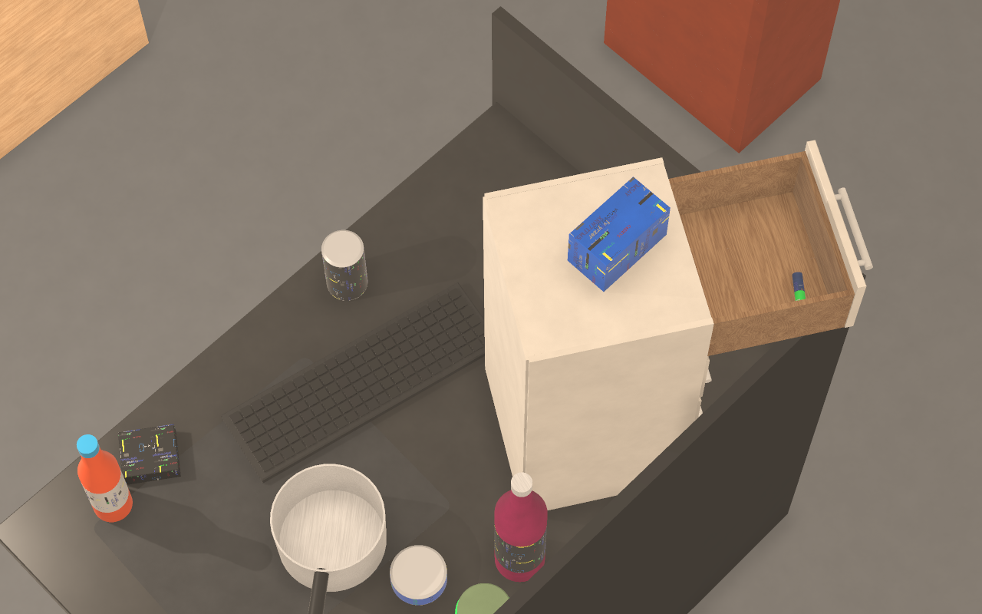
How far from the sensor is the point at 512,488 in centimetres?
295.7

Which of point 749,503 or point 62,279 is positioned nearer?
point 749,503

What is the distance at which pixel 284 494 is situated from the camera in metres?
3.20

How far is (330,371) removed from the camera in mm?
3354

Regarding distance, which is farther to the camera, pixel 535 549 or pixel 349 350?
pixel 349 350

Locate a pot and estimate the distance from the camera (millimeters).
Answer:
(329,529), 3246 millimeters

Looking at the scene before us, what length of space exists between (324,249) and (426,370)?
246 millimetres

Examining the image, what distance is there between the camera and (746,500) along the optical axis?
3.53 m

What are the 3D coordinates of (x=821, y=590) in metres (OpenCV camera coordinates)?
(0.592, 0.508, 3.841)

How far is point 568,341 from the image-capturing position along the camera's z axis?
2.79m

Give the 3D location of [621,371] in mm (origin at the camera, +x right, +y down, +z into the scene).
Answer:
(174, 87, 2868)

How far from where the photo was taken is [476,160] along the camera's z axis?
354.2 cm

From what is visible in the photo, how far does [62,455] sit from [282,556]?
3.097 feet

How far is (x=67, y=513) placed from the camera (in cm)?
326.3

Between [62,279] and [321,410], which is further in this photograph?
[62,279]

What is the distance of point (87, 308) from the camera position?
4.10 meters

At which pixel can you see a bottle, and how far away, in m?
[520,530], 3.036 m

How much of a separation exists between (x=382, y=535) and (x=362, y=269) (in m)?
0.45

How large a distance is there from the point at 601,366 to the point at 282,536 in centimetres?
66.8
